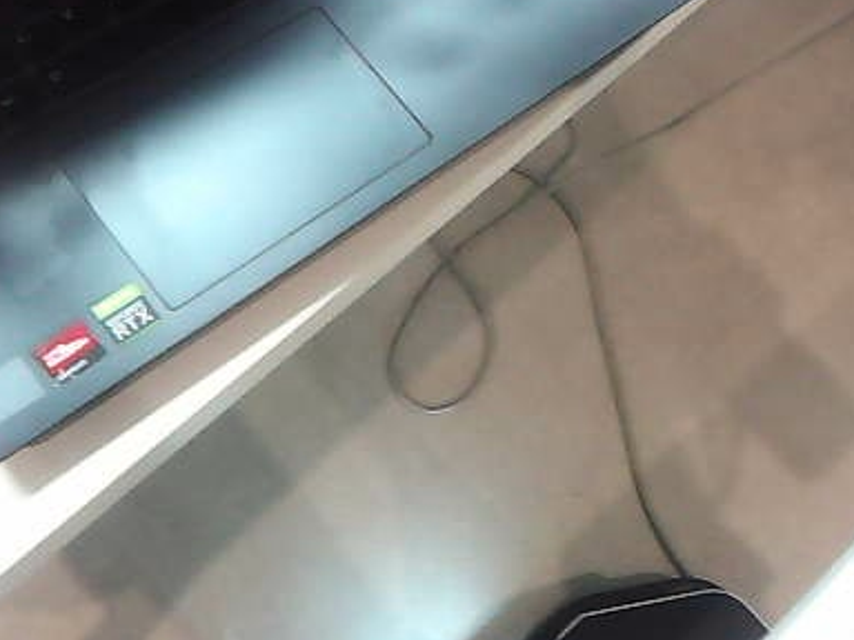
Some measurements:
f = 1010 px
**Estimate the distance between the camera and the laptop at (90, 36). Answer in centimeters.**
39.2

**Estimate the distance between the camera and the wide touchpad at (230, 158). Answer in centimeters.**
38.1

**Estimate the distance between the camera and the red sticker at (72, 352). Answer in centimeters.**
34.6

